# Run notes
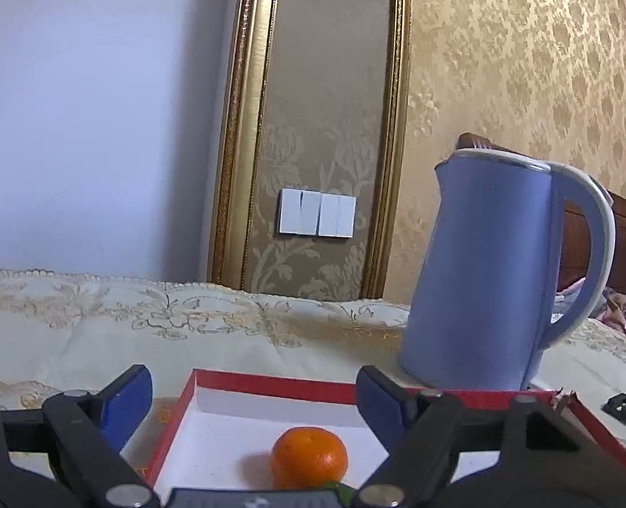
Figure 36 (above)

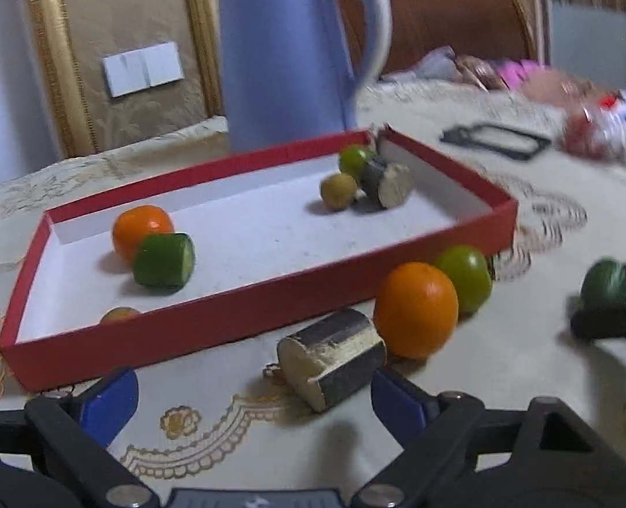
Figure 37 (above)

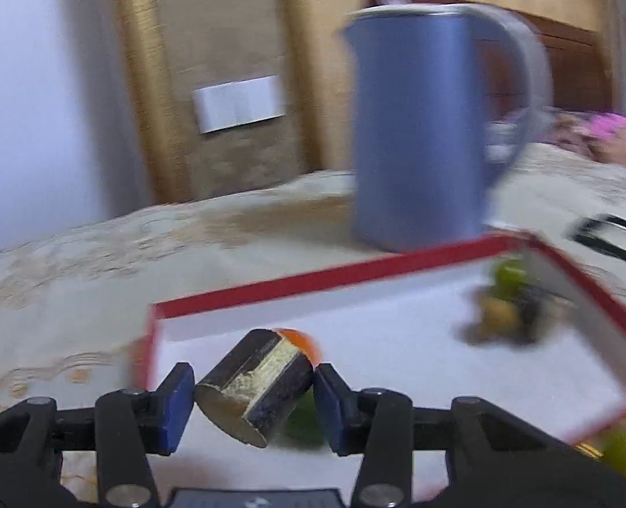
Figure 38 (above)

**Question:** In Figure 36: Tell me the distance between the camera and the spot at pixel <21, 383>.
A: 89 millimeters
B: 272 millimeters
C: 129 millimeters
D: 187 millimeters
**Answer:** B: 272 millimeters

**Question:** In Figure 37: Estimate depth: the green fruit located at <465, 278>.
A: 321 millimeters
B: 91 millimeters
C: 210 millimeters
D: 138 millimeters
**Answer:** C: 210 millimeters

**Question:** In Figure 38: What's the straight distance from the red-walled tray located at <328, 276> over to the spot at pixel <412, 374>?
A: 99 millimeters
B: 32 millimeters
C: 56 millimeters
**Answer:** A: 99 millimeters

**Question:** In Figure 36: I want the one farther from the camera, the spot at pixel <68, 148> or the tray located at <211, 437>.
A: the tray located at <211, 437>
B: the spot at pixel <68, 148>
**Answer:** B: the spot at pixel <68, 148>

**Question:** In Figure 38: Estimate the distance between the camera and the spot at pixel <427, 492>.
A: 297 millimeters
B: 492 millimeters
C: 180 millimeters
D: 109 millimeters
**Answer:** C: 180 millimeters

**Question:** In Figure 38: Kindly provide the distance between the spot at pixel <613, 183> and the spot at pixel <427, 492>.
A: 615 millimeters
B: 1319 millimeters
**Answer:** A: 615 millimeters

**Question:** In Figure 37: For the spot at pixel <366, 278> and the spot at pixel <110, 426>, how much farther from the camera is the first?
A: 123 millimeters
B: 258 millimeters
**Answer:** A: 123 millimeters

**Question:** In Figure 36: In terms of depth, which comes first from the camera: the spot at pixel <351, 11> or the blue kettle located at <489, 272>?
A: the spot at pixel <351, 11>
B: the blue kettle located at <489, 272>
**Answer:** B: the blue kettle located at <489, 272>

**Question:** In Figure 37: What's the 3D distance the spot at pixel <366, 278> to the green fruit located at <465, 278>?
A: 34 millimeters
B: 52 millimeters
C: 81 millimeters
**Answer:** B: 52 millimeters

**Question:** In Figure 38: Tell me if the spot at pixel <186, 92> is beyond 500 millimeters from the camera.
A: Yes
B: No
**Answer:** A: Yes

